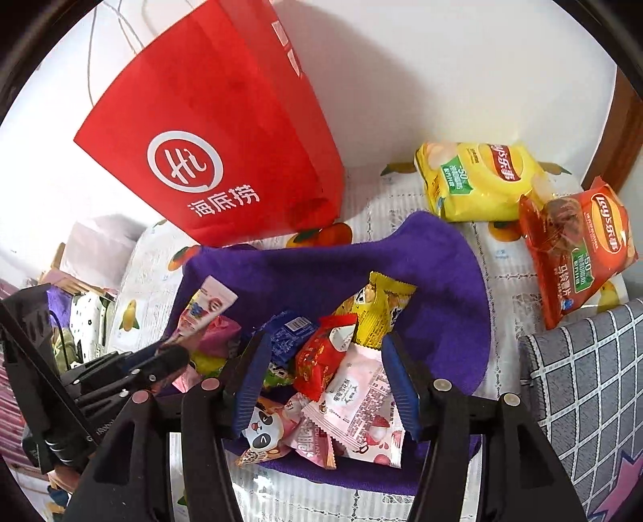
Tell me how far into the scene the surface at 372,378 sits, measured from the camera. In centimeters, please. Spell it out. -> seventeen centimetres
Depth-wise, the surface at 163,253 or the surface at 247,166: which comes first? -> the surface at 247,166
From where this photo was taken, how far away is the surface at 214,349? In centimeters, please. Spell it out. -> twenty-one centimetres
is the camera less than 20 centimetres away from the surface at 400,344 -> yes
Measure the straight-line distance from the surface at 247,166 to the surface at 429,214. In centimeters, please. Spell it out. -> seventeen centimetres
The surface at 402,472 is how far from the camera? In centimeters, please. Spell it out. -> fourteen centimetres
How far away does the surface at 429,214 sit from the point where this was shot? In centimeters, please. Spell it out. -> twenty-one centimetres
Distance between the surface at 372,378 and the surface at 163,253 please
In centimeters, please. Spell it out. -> forty-three centimetres
